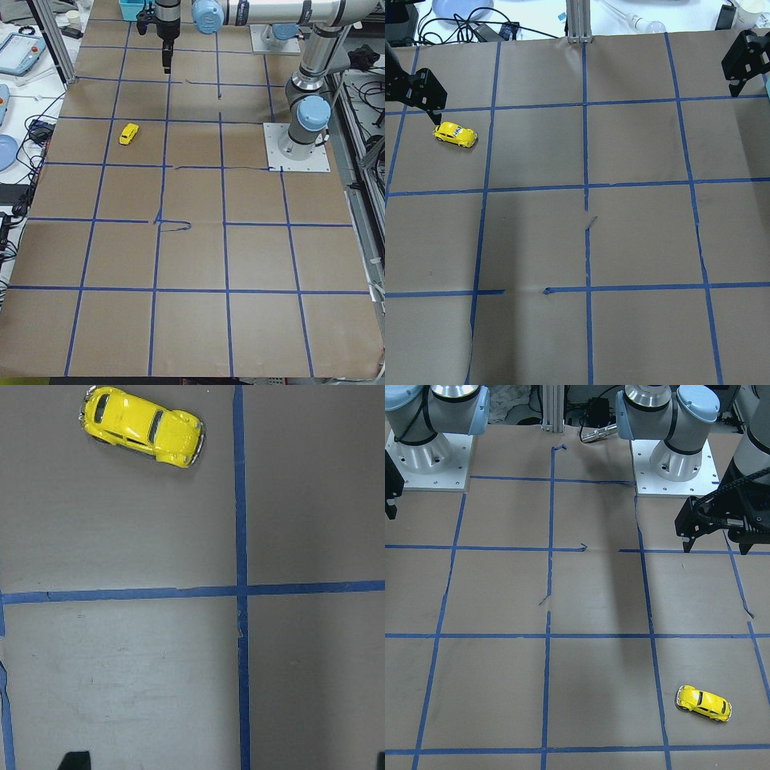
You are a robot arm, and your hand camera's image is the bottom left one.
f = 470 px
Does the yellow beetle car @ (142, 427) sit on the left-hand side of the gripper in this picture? yep
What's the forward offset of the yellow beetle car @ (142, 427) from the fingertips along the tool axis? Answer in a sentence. Projected onto the approach axis, the distance from the fingertips to the yellow beetle car @ (142, 427) comes to 27.3 cm.
